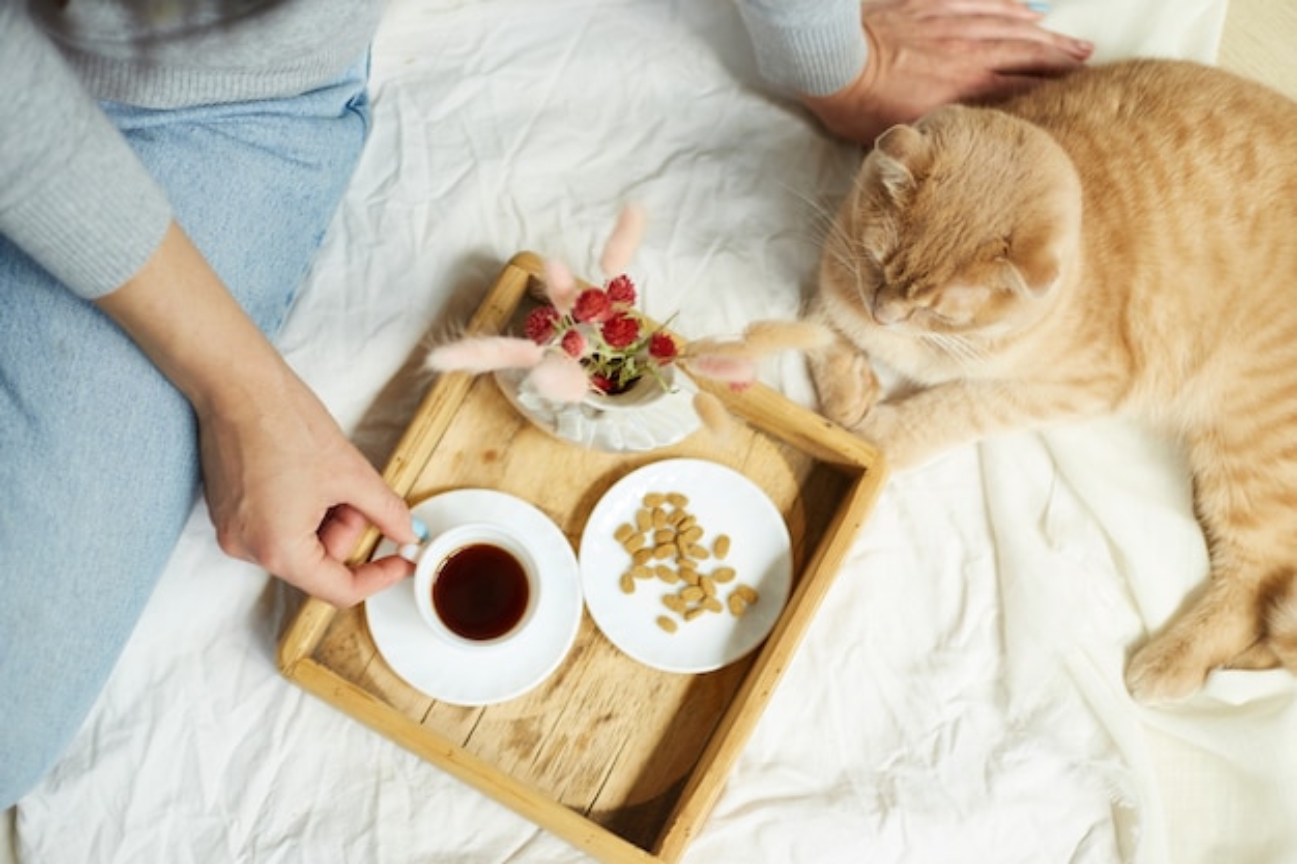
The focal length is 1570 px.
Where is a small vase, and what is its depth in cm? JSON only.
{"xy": [612, 413], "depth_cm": 99.2}
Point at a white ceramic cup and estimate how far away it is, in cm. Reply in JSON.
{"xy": [475, 585], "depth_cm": 103.9}
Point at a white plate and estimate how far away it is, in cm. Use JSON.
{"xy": [487, 659], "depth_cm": 104.0}
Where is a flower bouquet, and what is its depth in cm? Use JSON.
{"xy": [614, 349], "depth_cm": 93.5}
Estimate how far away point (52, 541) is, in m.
0.916
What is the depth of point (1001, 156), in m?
0.980
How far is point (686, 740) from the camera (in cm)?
106.2
